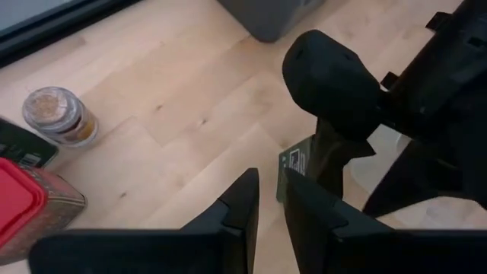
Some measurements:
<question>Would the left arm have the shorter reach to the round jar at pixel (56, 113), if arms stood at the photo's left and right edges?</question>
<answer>yes</answer>
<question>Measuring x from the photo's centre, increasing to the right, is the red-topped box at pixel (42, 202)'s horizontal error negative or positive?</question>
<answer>negative</answer>
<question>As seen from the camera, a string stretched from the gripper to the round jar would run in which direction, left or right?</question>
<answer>left</answer>
